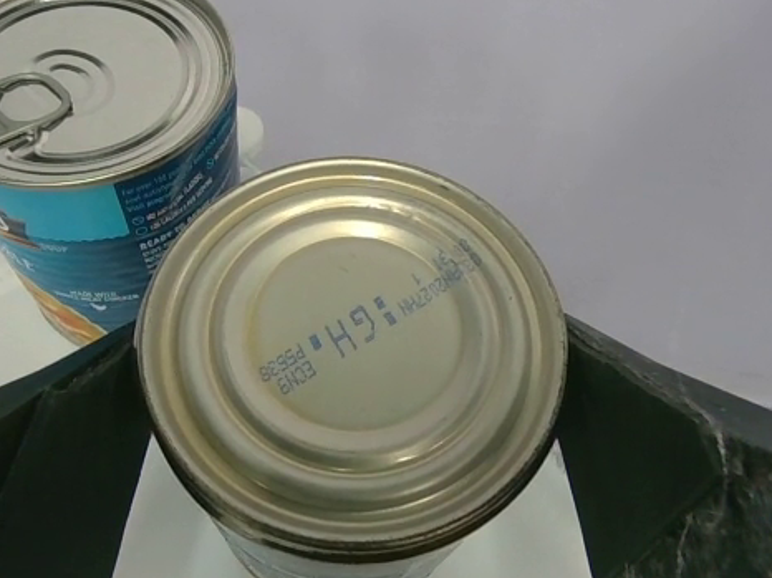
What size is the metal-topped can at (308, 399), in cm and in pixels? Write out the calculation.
Actual span: about 7.2 cm
Opposite edges: (195, 497), (512, 225)
Span in pixels = sqrt((512 - 195)^2 + (497 - 225)^2) = 418 px
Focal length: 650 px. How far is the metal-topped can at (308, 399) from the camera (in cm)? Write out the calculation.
Distance from the camera = focal length * actual span / span in pixels = 650 * 7.2 / 418 = 11.2 cm
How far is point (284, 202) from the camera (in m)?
0.122
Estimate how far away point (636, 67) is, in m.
0.359
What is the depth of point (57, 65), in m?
0.180
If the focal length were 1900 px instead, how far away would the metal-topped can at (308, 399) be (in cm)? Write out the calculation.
Distance from the camera = focal length * actual span / span in pixels = 1900 * 7.2 / 418 = 32.7 cm
